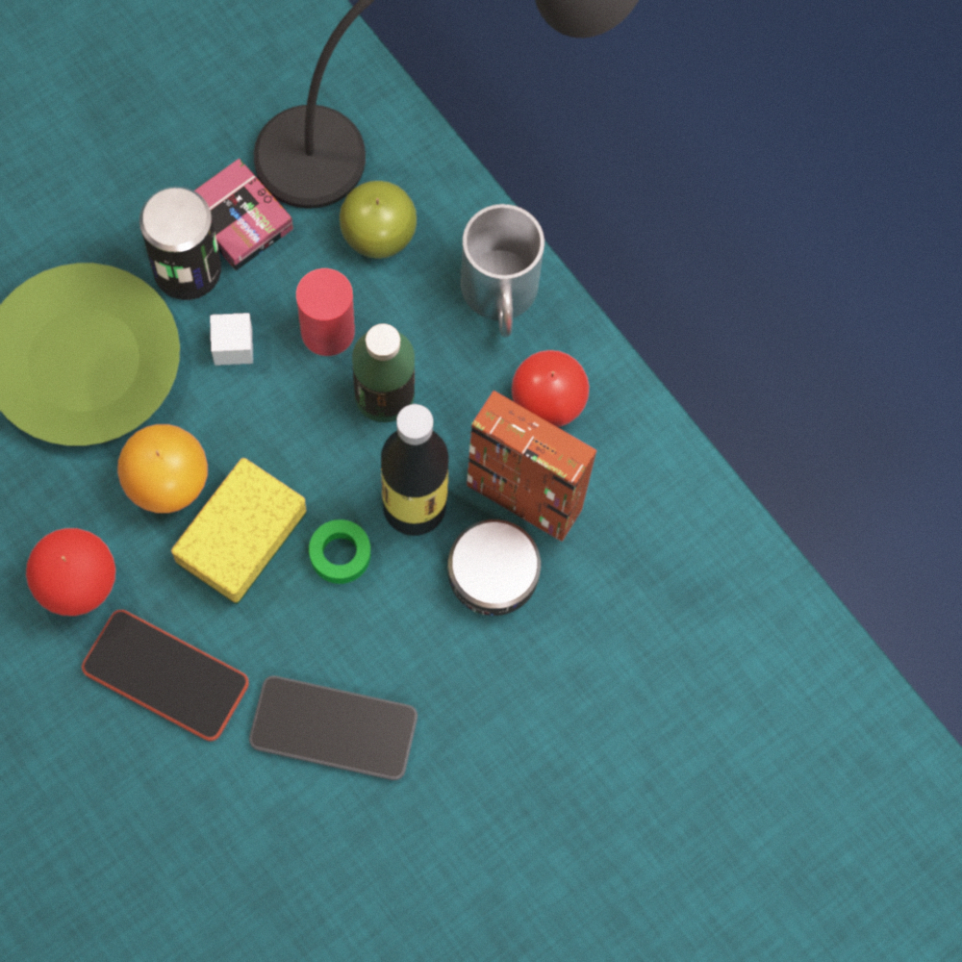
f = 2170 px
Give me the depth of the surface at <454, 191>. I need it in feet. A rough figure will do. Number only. 7
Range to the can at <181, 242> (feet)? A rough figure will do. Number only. 7
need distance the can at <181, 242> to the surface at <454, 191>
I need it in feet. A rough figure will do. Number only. 1
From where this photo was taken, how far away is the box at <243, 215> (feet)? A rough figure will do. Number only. 7
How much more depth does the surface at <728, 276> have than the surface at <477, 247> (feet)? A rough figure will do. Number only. 2
